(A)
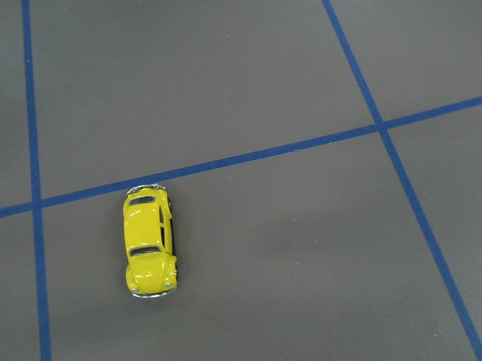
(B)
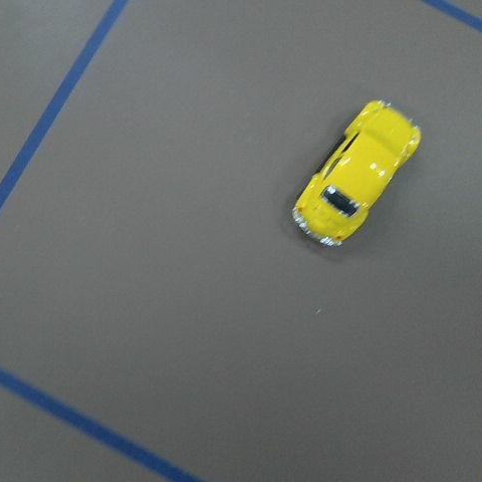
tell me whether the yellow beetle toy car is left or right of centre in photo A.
left
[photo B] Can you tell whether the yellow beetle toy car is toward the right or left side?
right
